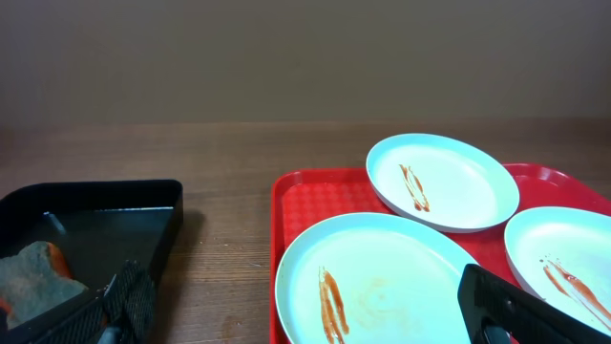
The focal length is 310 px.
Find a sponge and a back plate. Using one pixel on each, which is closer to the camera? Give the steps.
Sponge: pixel (34, 277), depth ≈ 24.9 cm
Back plate: pixel (444, 182), depth ≈ 40.9 cm
Compare the depths: 24.9 < 40.9
Closer: sponge
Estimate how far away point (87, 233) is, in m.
0.332
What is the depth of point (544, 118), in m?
0.645
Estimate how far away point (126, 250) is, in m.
0.310
